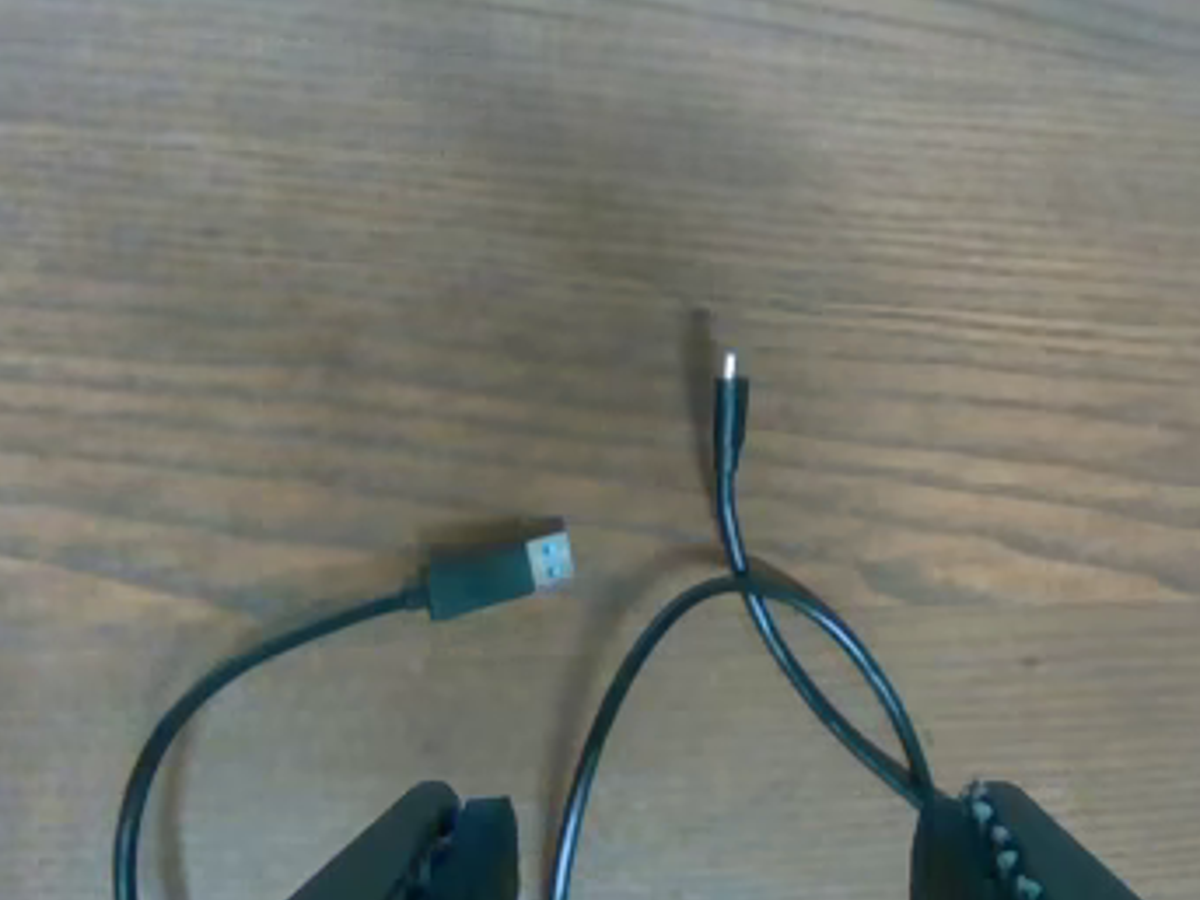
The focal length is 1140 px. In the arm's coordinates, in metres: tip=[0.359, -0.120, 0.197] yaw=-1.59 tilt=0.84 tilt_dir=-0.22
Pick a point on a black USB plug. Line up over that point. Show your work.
Black USB plug: at (481, 579)
Where the gripper would land: (536, 863)
Error right in the picture ≈ -0.019 m
Error up in the picture ≈ 0.070 m
Picture right, in the arm's axes = (cos(yaw), sin(yaw)) = (cos(-1.59), sin(-1.59)) = (-0.019, -1.000)
Picture up, in the arm's axes = (-sin(yaw), cos(yaw)) = (1.000, -0.019)
Move = error right × picture right + error up × picture up = -0.019 × (-0.019, -1.000) + 0.070 × (1.000, -0.019) = (0.070, 0.018) m
New position = tip + move = (0.359, -0.120) + (0.070, 0.018) = (0.429, -0.102) m
Distance to move = √(0.070² + 0.018²) = 0.072 m
Already lined up (within 0.02 m)? 0.072 ≥ 0.02, so no
